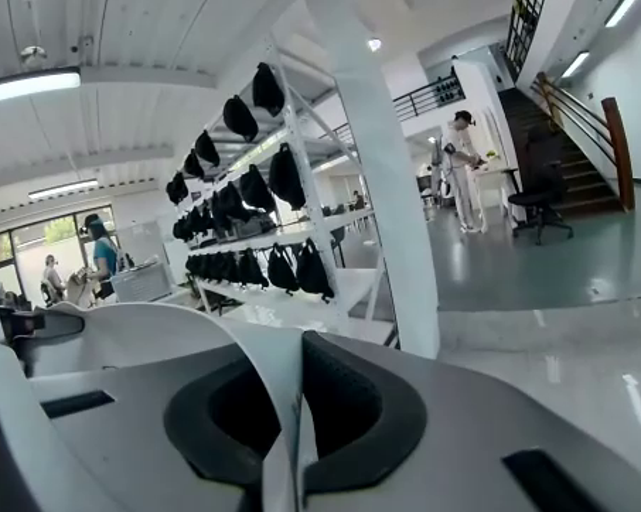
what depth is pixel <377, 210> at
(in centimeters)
116.8 centimeters.
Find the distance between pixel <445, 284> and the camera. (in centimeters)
158.3 centimeters.
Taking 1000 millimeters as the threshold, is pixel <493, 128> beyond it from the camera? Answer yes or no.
Yes.
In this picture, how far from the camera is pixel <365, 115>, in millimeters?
1019 millimeters.
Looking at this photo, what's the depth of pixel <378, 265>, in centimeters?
126.1 centimeters.
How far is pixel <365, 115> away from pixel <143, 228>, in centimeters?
486.4 centimeters.
